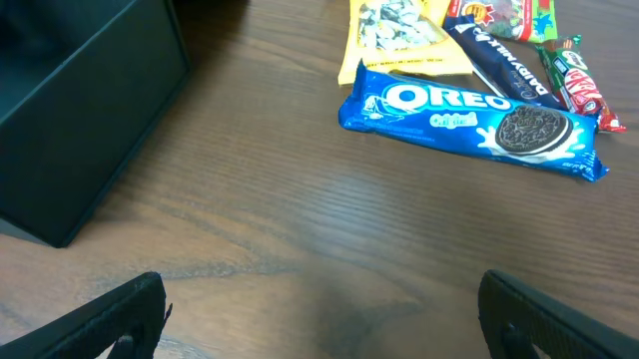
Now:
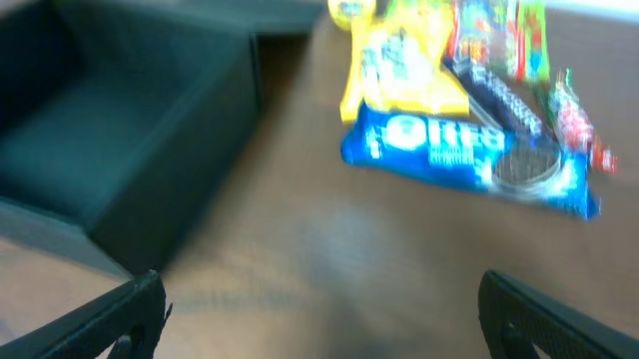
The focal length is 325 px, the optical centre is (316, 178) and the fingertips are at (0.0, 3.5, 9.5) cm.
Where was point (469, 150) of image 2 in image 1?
[472, 112]
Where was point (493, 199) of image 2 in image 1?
[495, 161]
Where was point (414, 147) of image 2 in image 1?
[415, 109]
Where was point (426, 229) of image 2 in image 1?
[426, 193]
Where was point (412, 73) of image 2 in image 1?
[413, 33]
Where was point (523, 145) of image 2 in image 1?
[529, 106]
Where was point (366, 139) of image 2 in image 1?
[365, 102]
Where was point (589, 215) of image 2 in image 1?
[596, 177]
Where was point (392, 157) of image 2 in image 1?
[392, 120]
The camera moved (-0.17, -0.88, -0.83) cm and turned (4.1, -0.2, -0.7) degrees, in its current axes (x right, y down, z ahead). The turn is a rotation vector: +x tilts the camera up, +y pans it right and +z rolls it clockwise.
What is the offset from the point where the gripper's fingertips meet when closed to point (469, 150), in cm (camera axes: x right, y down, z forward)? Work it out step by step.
Same point in image 1: (472, 112)
Lens distortion: small, but there's too little parallax to triangulate reliably
Estimated depth ≈ 24.0 cm
Right of the camera = (x - centre x) * depth / focal length = (469 - 316) * 24.0 / 325 = 11.3 cm
Down from the camera = (y - centre y) * depth / focal length = (150 - 178) * 24.0 / 325 = -2.1 cm
From the fingertips = (right, down, depth) - fingertips = (11.3, -2.1, 24.0) - (0.0, 3.5, 9.5) = (11.3, -5.6, 14.5) cm
Between the fingers? no
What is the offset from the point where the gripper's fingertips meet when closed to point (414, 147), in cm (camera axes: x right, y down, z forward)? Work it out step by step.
Same point in image 1: (415, 109)
Lens distortion: small
With the camera's turn undone = (415, 109) rotated by (-4.1, 0.2, 0.7) degrees = (416, 134)
Shift in y = 134 - 147 = -13 px
Pixels from centre = 134 - 178 = -44 px
Depth = (focal length * move down - pixels from centre * move ahead) / shift = (325 * (-0.88) - (-44) * (-0.83)) / (-13) = (-286 - 36.52) / (-13) = -322.52 / (-13) = 24.8 cm
Right of the camera = (x - centre x) * depth / focal length = (414 - 316) * 24.8 / 325 = 7.5 cm
Down from the camera = (y - centre y) * depth / focal length = (147 - 178) * 24.8 / 325 = -2.4 cm
From the fingertips = (right, down, depth) - fingertips = (7.5, -2.4, 24.8) - (0.0, 3.5, 9.5) = (7.5, -5.9, 15.3) cm
Between the fingers? no
